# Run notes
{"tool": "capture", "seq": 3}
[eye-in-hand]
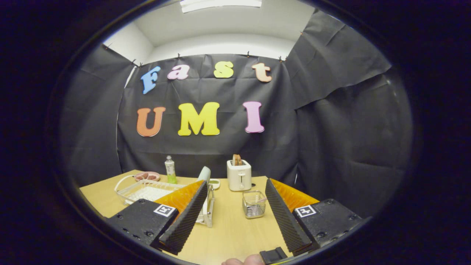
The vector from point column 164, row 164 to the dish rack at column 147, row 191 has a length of 42.6 centimetres.
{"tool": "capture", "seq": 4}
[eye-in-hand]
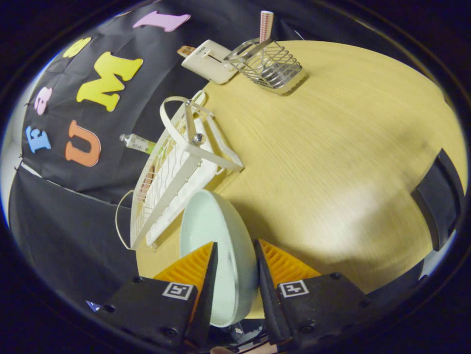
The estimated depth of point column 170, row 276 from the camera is 7.1 centimetres.
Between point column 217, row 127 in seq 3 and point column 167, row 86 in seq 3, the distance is 63.3 centimetres.
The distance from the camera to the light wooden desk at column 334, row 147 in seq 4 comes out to 12.3 centimetres.
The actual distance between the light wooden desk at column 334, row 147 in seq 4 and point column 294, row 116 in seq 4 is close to 7.8 centimetres.
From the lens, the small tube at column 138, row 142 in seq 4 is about 50.5 centimetres away.
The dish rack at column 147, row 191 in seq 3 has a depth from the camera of 39.3 centimetres.
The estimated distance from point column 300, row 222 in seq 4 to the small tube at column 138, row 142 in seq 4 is 60.0 centimetres.
